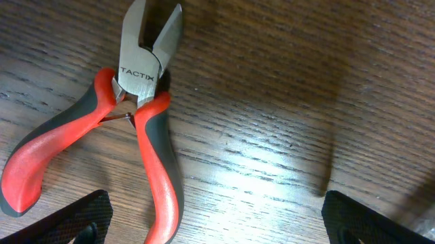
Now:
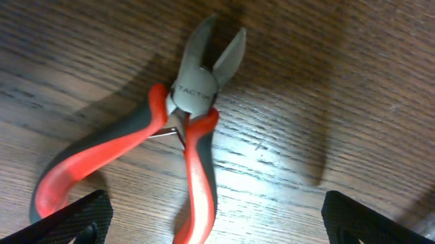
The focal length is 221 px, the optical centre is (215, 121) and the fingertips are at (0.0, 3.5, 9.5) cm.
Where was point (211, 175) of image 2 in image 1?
[171, 163]
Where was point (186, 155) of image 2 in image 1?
[139, 141]
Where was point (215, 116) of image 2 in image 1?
[164, 98]
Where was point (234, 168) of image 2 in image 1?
[201, 157]
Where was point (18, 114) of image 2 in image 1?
out of view
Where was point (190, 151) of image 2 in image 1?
[141, 136]
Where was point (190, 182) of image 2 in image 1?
[147, 171]
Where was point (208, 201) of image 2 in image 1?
[170, 192]
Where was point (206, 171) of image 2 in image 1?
[162, 159]
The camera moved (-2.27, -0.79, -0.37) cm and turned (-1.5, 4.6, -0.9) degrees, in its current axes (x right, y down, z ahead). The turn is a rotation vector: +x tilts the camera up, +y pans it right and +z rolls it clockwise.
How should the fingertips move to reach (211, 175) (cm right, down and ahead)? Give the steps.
Same point in image 1: (171, 163)
Lens distortion: small
With the camera's turn undone = (171, 163) rotated by (1.5, -4.6, 0.9) degrees = (152, 157)
Disparity in x = 152 - 211 = -59 px
Pixels from centre = 152 - 215 = -63 px
Depth = (focal length * move right - pixels from centre * move ahead) / disparity = (221 * (-2.27) - (-63) * (-0.37)) / (-59) = (-501.67 - 23.31) / (-59) = -524.98 / (-59) = 8.9 cm
Right of the camera = (x - centre x) * depth / focal length = (211 - 215) * 8.9 / 221 = -0.2 cm
Down from the camera = (y - centre y) * depth / focal length = (175 - 121) * 8.9 / 221 = 2.2 cm
From the fingertips = (right, down, depth) - fingertips = (-0.2, 2.2, 8.9) - (0.0, 3.5, 9.5) = (-0.2, -1.3, -0.6) cm
If I closed now, would that point be between the fingertips? maybe
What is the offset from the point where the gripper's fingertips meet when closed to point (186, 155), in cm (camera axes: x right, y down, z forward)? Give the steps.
Same point in image 1: (139, 141)
Lens distortion: small
With the camera's turn undone = (139, 141) rotated by (1.5, -4.6, 0.9) degrees = (118, 134)
Disparity in x = 118 - 186 = -68 px
Pixels from centre = 118 - 215 = -97 px
Depth = (focal length * move right - pixels from centre * move ahead) / disparity = (221 * (-2.27) - (-97) * (-0.37)) / (-68) = (-501.67 - 35.89) / (-68) = -537.56 / (-68) = 7.9 cm
Right of the camera = (x - centre x) * depth / focal length = (186 - 215) * 7.9 / 221 = -1.0 cm
Down from the camera = (y - centre y) * depth / focal length = (155 - 121) * 7.9 / 221 = 1.2 cm
From the fingertips = (right, down, depth) - fingertips = (-1.0, 1.2, 7.9) - (0.0, 3.5, 9.5) = (-1.0, -2.3, -1.6) cm
If I closed now, would that point be between the fingertips? no
